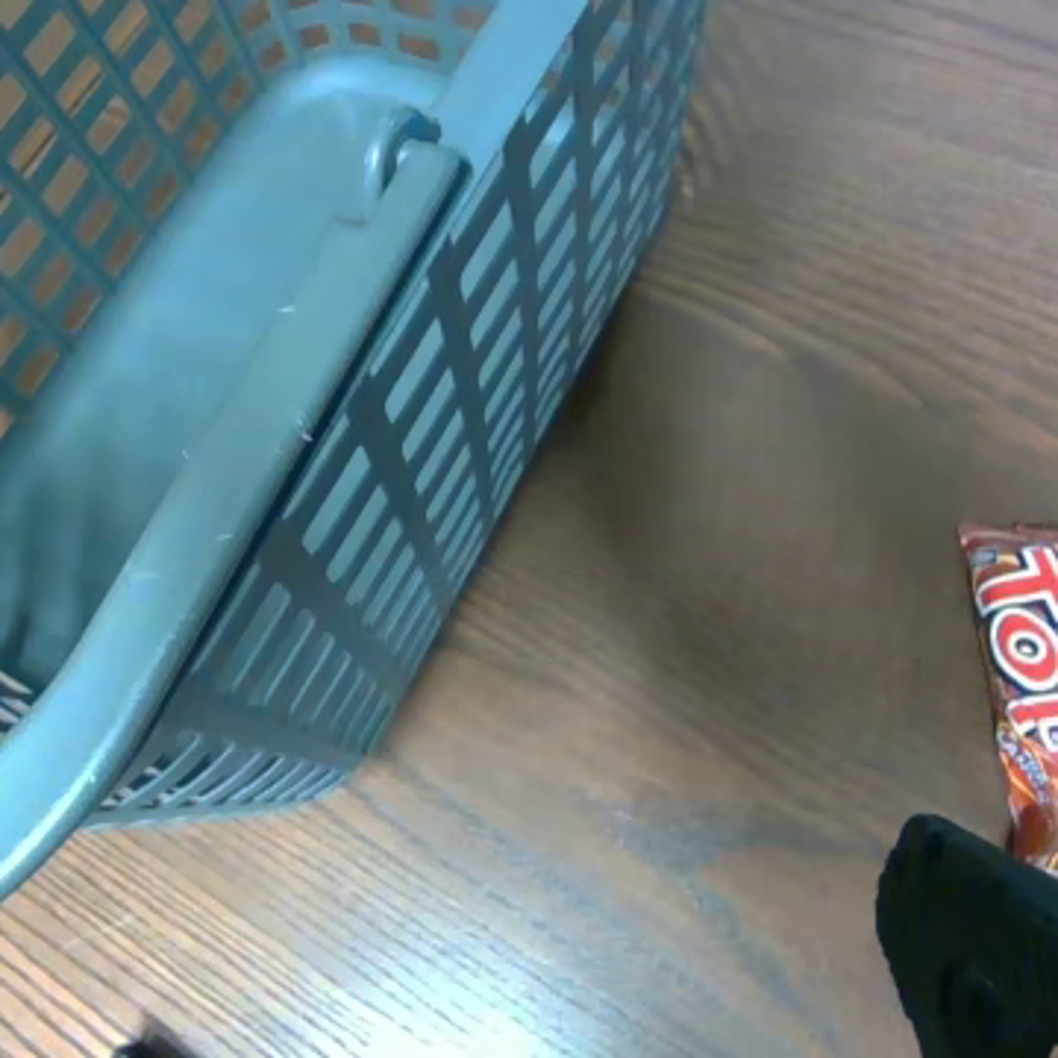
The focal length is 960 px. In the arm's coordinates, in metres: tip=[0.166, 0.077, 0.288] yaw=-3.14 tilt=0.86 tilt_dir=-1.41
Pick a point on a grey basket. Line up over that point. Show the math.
Grey basket: at (210, 442)
Where the gripper would land: (554, 911)
Offset right in the image ≈ -0.036 m
Offset up in the image ≈ 0.063 m
Image right, in the arm's axes = (cos(yaw), sin(yaw)) = (cos(-3.14), sin(-3.14)) = (-1.000, -0.002)
Image up, in the arm's axes = (-sin(yaw), cos(yaw)) = (0.002, -1.000)
Move = offset right * image right + offset up * image up = -0.036 * (-1.000, -0.002) + 0.063 * (0.002, -1.000) = (0.036, -0.063) m
New position = tip + move = (0.166, 0.077) + (0.036, -0.063) = (0.202, 0.014) m
Length of the move = sqrt(0.036^2 + (-0.063)^2) = 0.073 m
Already lined up (within 0.02 m)? 0.073 >= 0.02, so no
